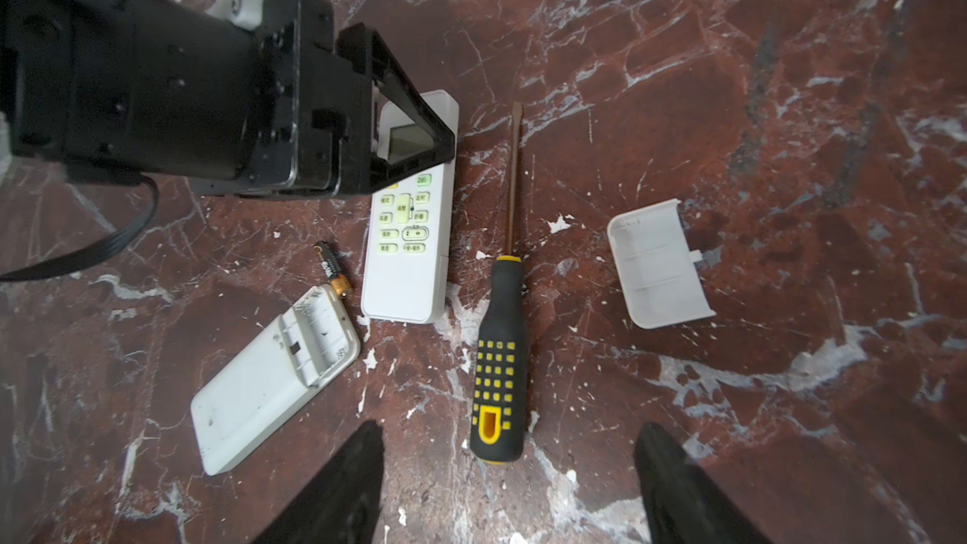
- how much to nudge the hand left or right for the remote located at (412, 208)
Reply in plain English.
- From here, 5.4 cm left.
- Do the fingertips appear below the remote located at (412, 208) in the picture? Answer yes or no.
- Yes.
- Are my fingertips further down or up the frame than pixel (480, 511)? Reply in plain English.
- In the frame, the fingertips appear further up.
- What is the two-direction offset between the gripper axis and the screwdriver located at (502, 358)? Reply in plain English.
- Go 0.1 cm right and 4.7 cm down.
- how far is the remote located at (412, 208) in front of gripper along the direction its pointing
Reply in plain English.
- Close to 14.4 cm.
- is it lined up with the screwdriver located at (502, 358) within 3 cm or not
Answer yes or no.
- no
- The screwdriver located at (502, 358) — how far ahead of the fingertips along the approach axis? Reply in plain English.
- Roughly 7.3 cm.
